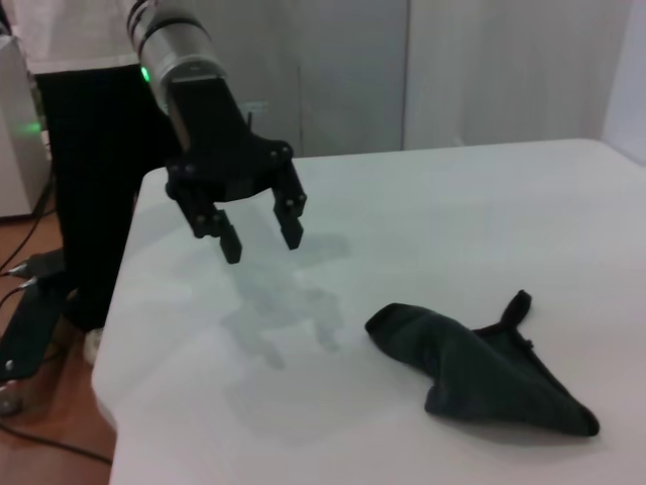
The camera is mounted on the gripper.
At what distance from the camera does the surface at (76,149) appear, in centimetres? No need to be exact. 126 centimetres.
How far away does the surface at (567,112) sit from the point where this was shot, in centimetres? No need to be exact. 90 centimetres.
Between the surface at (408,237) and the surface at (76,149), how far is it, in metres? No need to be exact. 0.91 metres.
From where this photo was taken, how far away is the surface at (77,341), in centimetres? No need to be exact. 155 centimetres.
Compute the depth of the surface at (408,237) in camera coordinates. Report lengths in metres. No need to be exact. 0.60 metres.
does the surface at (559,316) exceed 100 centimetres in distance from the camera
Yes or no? No.
